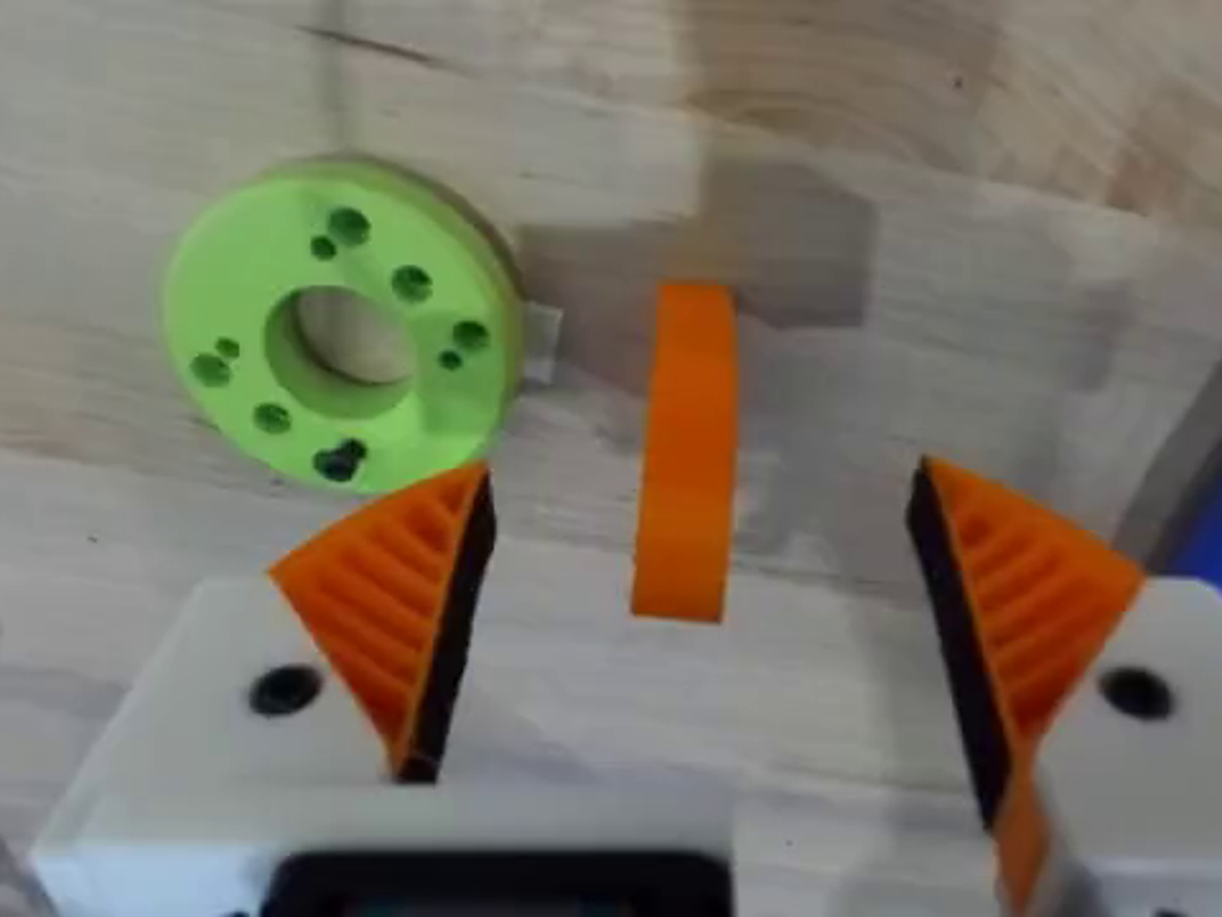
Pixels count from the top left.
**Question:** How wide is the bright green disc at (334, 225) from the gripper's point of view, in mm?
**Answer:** 86 millimetres

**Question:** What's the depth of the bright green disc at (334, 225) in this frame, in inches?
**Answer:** 8.7 inches

